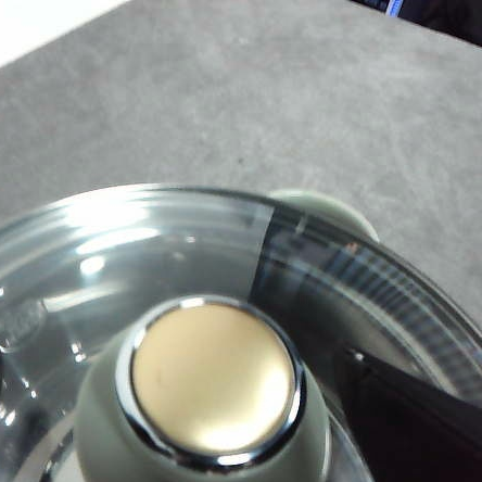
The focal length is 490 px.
Lateral offset direction of the lid at column 55, row 282 relative to the TCP: left or right? left
What is the distance between the camera and the lid at column 55, row 282? 209 millimetres
